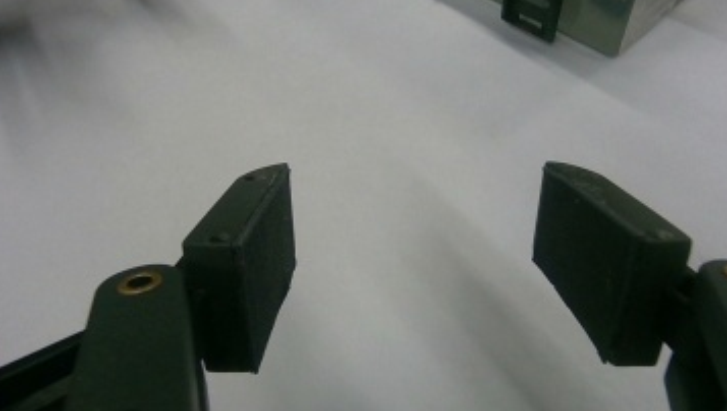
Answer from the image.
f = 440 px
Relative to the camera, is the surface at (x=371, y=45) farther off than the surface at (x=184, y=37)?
no
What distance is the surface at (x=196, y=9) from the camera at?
10.8 in
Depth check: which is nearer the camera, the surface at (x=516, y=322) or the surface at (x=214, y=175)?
the surface at (x=516, y=322)
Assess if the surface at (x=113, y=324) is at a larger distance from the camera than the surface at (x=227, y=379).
no
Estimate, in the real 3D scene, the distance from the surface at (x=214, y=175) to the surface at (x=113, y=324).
5.6 in
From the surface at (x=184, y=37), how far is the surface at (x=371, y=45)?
4.6 in
